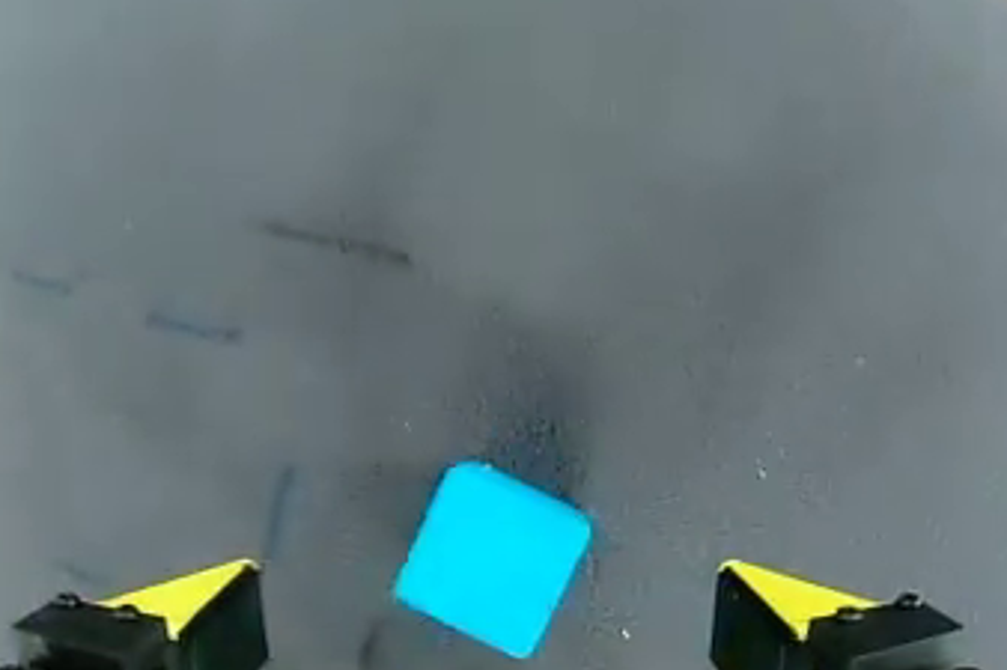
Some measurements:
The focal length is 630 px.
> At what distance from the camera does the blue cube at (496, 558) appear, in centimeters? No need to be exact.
Close to 11 centimeters.
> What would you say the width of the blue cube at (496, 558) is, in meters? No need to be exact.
That'd be about 0.03 meters.
